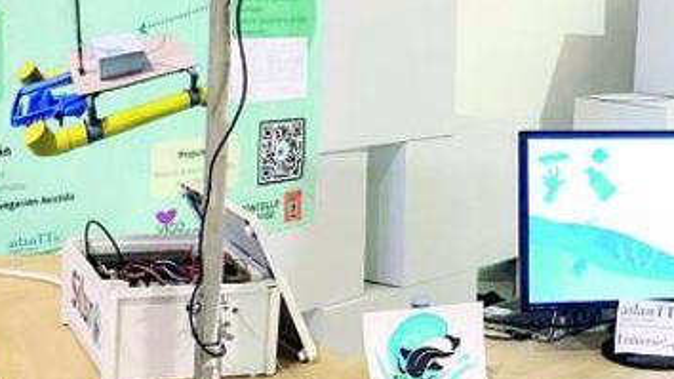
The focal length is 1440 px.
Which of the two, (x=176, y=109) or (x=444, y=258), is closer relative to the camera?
(x=176, y=109)

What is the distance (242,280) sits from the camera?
141 centimetres

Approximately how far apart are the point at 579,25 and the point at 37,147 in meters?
3.41

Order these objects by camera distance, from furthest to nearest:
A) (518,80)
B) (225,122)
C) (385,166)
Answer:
(518,80), (385,166), (225,122)

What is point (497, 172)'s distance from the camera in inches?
157

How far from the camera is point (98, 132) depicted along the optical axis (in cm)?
276

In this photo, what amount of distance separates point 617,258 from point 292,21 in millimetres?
1162

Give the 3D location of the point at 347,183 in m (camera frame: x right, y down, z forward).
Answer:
(0.03, -0.01, 3.37)

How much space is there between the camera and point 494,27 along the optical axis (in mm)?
5219

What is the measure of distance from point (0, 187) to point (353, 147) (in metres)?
0.99

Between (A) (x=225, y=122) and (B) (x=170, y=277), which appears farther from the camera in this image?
(B) (x=170, y=277)

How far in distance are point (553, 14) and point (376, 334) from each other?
3736 mm

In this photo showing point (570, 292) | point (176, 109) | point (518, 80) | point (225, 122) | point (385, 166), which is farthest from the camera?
point (518, 80)

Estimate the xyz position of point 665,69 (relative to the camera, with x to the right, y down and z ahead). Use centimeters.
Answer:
(120, -44, 521)

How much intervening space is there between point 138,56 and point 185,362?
154 centimetres

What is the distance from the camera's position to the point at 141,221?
2891 millimetres

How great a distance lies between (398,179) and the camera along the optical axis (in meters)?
3.63

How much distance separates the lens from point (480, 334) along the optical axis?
204cm

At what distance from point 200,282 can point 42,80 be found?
4.76 ft

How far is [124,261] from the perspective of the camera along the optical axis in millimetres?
1578

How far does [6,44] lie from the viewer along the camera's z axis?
8.51 ft

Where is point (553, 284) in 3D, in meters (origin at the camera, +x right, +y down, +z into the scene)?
(0.33, 0.15, 2.20)
